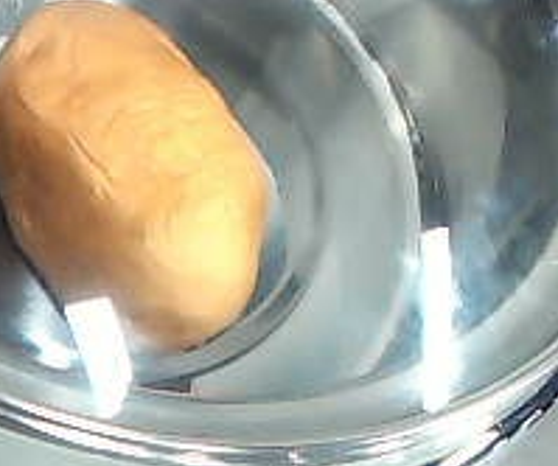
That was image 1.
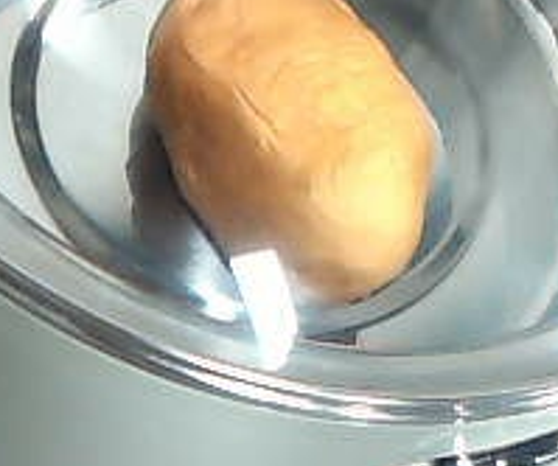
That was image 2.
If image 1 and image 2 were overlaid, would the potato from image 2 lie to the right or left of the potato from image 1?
right
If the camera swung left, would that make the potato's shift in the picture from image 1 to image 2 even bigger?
yes
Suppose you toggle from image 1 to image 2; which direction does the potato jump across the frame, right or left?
right
